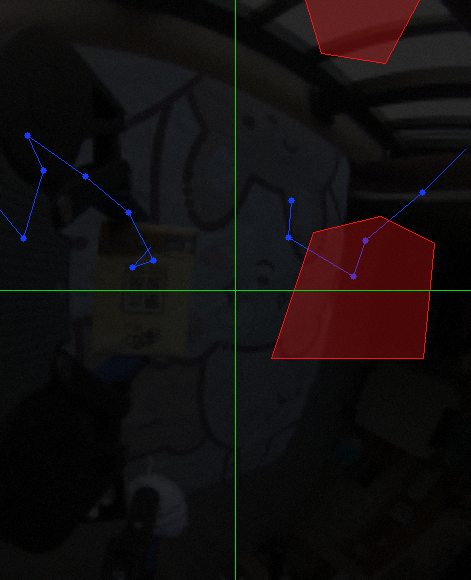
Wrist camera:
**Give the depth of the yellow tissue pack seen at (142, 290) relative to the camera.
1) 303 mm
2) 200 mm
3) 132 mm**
3

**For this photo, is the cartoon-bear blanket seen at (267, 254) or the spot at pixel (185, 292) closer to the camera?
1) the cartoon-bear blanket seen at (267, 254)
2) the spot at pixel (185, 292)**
2

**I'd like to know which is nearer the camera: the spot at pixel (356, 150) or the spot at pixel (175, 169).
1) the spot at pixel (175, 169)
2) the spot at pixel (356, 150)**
1

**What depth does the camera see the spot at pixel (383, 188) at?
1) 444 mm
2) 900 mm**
1

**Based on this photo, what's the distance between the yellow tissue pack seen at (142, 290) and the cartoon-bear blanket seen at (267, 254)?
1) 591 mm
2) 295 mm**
2

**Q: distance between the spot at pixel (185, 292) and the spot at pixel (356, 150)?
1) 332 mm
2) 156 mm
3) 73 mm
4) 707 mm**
4

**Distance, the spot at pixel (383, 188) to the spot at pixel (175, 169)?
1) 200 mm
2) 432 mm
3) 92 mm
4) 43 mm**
2

